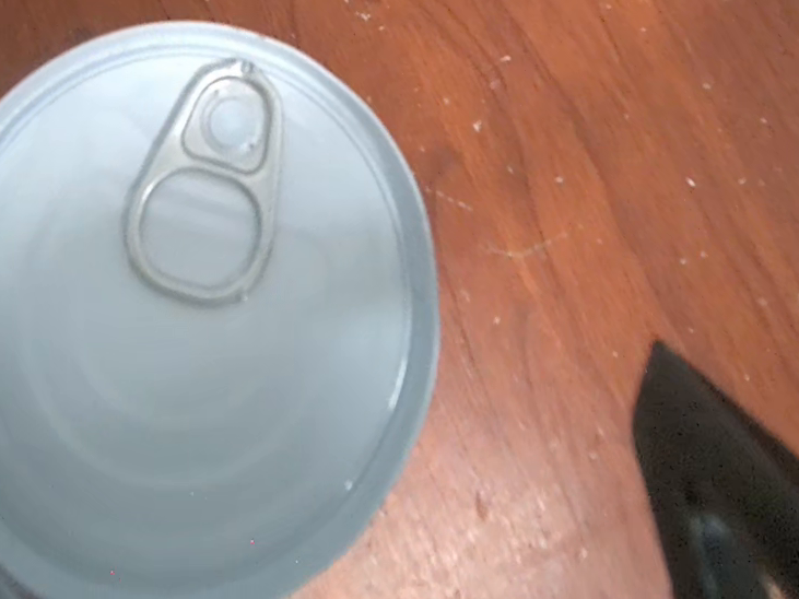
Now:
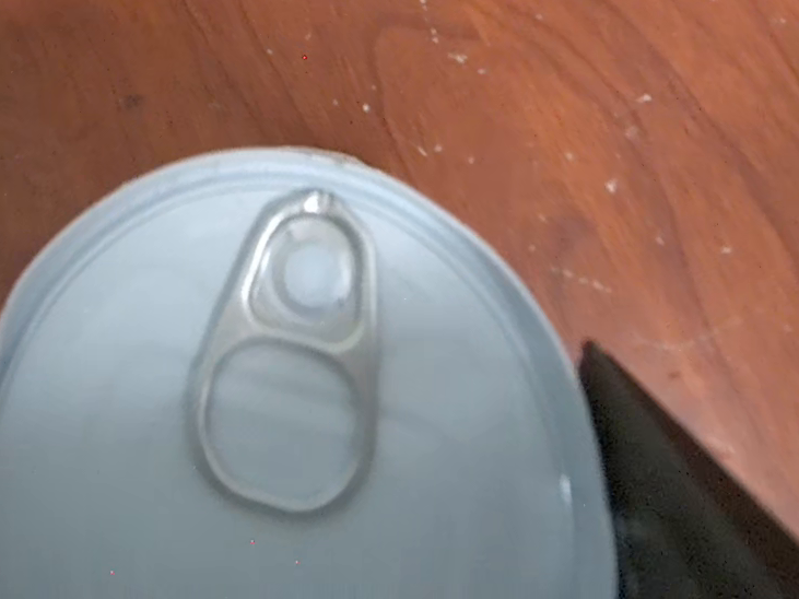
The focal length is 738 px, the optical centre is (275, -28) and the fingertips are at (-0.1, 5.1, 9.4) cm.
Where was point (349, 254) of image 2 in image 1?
[262, 110]
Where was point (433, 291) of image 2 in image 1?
[324, 143]
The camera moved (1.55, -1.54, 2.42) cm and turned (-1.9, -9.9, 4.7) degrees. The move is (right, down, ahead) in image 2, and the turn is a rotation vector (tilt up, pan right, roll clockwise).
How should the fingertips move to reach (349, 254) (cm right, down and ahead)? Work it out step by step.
Match in image 1: (262, 110)
Lens distortion: small
With the camera's turn undone = (262, 110) rotated by (1.9, 9.9, -4.7) degrees = (401, 82)
Shift in y = 82 - 254 = -172 px
Pixels from centre = 82 - (-28) = 110 px
Depth = (focal length · move down - pixels from centre · move ahead) / shift = (738 · (-1.54) - 110 · 2.42) / (-172) = (-1136.52 - 266.2) / (-172) = -1402.72 / (-172) = 8.2 cm
Right of the camera ≈ 0.8 cm
Down from the camera ≈ 2.9 cm
From the fingertips = (right, down, depth) - fingertips = (0.8, 2.9, 8.2) - (-0.1, 5.1, 9.4) = (0.9, -2.2, -1.2) cm
Would closing now pinch that exact spot? no
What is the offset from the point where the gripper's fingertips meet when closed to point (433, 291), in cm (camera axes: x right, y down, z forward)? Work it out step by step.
Match in image 1: (324, 143)
Lens distortion: small
With the camera's turn undone = (324, 143) rotated by (1.9, 9.9, -4.7) degrees = (467, 112)
Shift in y = 112 - 291 = -179 px
Pixels from centre = 112 - (-28) = 140 px
Depth = (focal length · move down - pixels from centre · move ahead) / shift = (738 · (-1.54) - 140 · 2.42) / (-179) = (-1136.52 - 338.8) / (-179) = -1475.32 / (-179) = 8.2 cm
Right of the camera ≈ 1.8 cm
Down from the camera ≈ 3.3 cm
From the fingertips = (right, down, depth) - fingertips = (1.8, 3.3, 8.2) - (-0.1, 5.1, 9.4) = (1.9, -1.8, -1.2) cm
Would closing now pinch that exact spot? no
